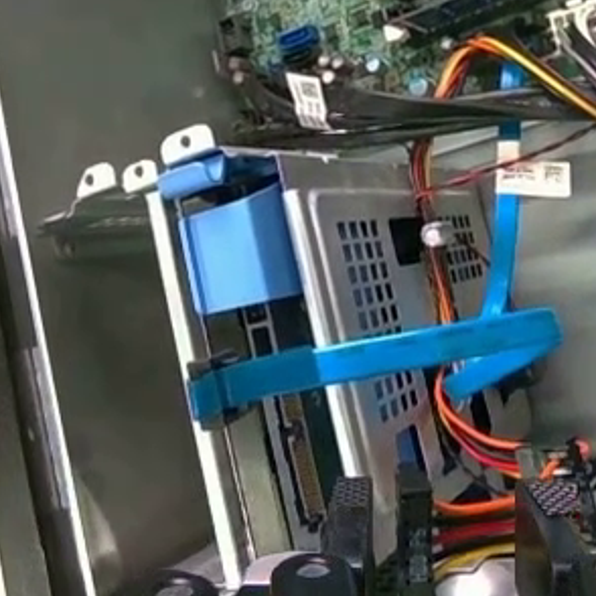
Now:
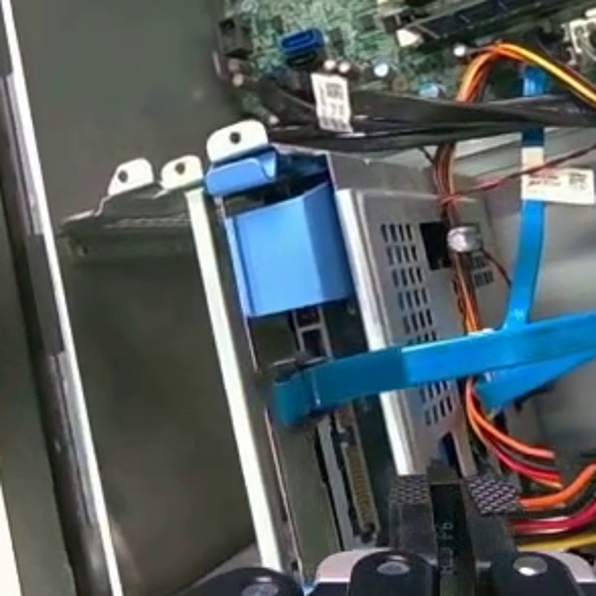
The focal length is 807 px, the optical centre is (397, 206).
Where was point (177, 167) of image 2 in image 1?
[136, 170]
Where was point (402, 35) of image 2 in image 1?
[388, 30]
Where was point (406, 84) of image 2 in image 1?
[397, 78]
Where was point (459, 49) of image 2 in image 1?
[446, 42]
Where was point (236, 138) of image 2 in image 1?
[186, 142]
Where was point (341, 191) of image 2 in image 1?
[289, 192]
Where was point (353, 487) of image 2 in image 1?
[300, 481]
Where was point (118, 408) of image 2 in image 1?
[104, 399]
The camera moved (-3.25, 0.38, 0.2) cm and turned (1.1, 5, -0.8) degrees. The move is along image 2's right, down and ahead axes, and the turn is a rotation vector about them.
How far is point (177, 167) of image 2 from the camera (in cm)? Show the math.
Match in image 1: (136, 170)
Lens distortion: small
With the camera's turn undone = (136, 170) rotated by (-1.1, -5, 0.8) degrees = (56, 180)
Shift in x = 56 - 177 = -121 px
Pixels from centre = 56 - 397 = -341 px
Depth = (focal length * move right - pixels from centre * move ahead) / shift = (807 * (-3.25) - (-341) * 0.2) / (-121) = (-2622.75 - (-68.2)) / (-121) = -2554.55 / (-121) = 21.1 cm
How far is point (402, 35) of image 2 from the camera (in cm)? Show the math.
Match in image 1: (388, 30)
Lens distortion: small
With the camera's turn undone = (388, 30) rotated by (-1.1, -5, 0.8) degrees = (320, 45)
Shift in x = 320 - 402 = -82 px
Pixels from centre = 320 - 397 = -77 px
Depth = (focal length * move right - pixels from centre * move ahead) / shift = (807 * (-3.25) - (-77) * 0.2) / (-82) = (-2622.75 - (-15.4)) / (-82) = -2607.35 / (-82) = 31.8 cm
